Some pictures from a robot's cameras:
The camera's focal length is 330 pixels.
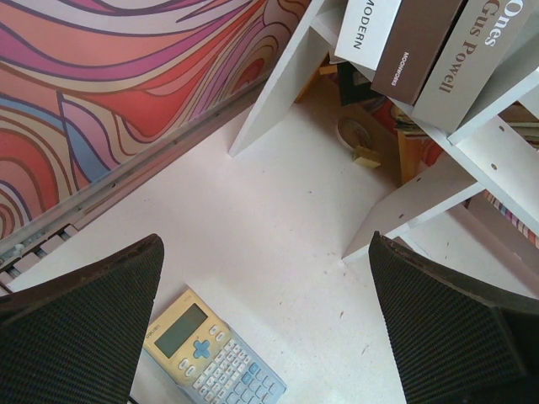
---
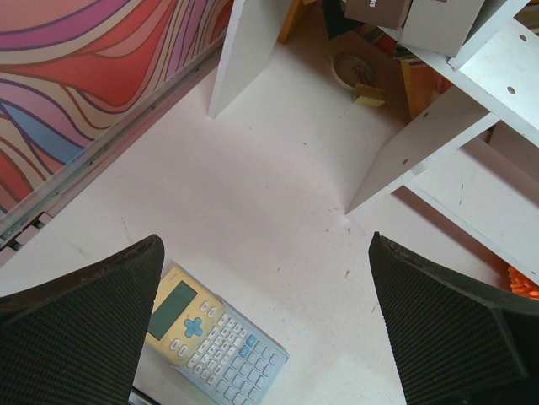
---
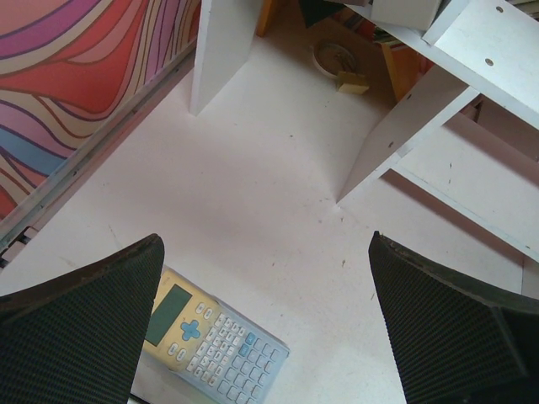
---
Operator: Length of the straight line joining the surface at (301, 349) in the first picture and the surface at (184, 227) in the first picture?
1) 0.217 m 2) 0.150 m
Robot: 1
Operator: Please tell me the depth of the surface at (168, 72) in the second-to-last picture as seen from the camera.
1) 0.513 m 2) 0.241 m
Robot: 1
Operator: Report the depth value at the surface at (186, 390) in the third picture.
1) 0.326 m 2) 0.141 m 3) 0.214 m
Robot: 1
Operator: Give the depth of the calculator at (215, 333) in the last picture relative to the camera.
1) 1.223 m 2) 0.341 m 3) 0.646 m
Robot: 2
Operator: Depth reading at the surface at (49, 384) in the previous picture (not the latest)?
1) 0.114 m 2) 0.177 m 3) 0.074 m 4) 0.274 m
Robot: 3
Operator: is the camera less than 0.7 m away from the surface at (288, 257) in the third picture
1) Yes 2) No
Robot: 1
